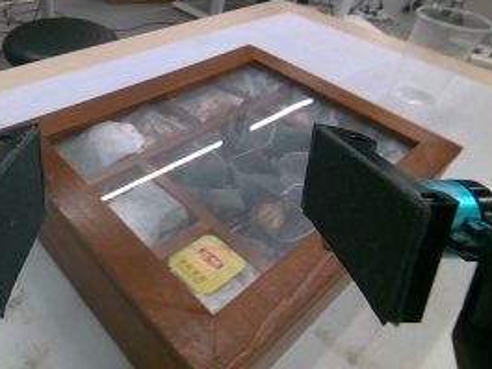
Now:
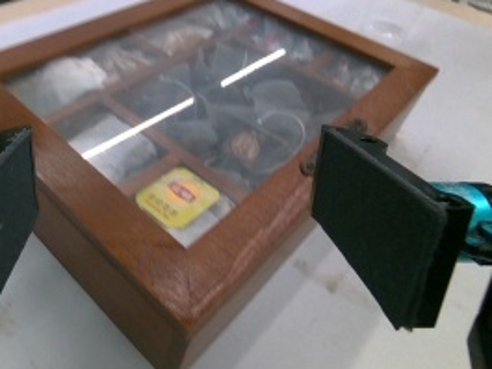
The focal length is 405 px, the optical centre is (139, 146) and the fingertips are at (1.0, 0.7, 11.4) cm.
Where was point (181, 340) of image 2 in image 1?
out of view
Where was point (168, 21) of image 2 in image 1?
[201, 87]
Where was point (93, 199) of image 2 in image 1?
[130, 261]
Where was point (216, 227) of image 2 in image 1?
[242, 295]
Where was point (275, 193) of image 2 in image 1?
[298, 266]
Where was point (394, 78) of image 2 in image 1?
[418, 155]
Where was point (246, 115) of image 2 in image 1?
[272, 186]
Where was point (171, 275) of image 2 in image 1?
[199, 340]
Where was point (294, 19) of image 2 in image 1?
[321, 91]
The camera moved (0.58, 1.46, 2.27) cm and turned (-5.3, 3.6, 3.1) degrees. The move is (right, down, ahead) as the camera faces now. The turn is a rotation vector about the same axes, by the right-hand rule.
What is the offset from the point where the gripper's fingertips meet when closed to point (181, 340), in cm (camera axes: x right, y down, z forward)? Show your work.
Match in image 1: out of view, so can't triangulate
Depth ≈ 14.2 cm
Right of the camera = (x − centre x) × depth ÷ focal length = (181 − 139) × 14.2 ÷ 405 = 1.5 cm
Down from the camera = (y − centre y) × depth ÷ focal length = (340 − 146) × 14.2 ÷ 405 = 6.8 cm
Offset = (right, down, depth) − fingertips = (1.5, 6.8, 14.2) − (1.0, 0.7, 11.4) = (0.5, 6.1, 2.8) cm
Between the fingers? no
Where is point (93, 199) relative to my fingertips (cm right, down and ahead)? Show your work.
Match in image 1: (130, 261)
Lens distortion: small
With the camera's turn undone = (130, 261) rotated by (5.3, -3.6, -3.1) degrees = (110, 223)
Disparity in y = 223 − 199 = 24 px
Pixels from centre = 223 − 146 = 77 px
Depth = (focal length × move down − pixels from centre × move ahead) ÷ disparity = (405 × 1.46 − 77 × 2.27) ÷ 24 = (591.3 − 174.79) ÷ 24 = 416.51 ÷ 24 = 17.4 cm
Right of the camera = (x − centre x) × depth ÷ focal length = (93 − 139) × 17.4 ÷ 405 = -2.0 cm
Down from the camera = (y − centre y) × depth ÷ focal length = (199 − 146) × 17.4 ÷ 405 = 2.3 cm
Offset = (right, down, depth) − fingertips = (-2.0, 2.3, 17.4) − (1.0, 0.7, 11.4) = (-3.0, 1.6, 6.0) cm
Between the fingers? no
